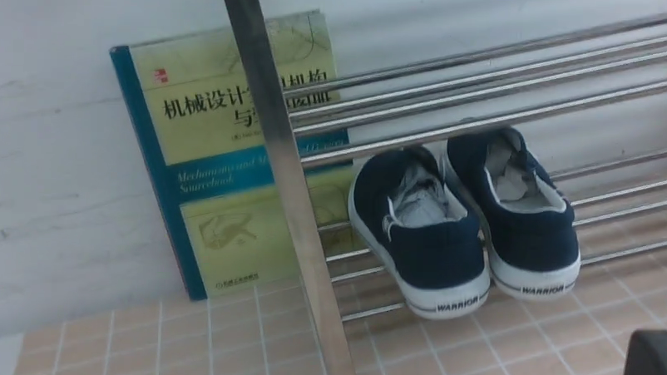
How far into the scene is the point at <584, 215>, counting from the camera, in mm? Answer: 795 millimetres.
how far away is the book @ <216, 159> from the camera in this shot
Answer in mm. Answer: 752 millimetres.
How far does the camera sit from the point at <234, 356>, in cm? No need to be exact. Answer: 69 centimetres.
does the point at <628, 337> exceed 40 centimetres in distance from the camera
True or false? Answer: True.
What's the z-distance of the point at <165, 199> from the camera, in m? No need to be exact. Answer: 0.76 metres.
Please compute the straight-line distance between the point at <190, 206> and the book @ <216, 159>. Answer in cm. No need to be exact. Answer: 6 centimetres.
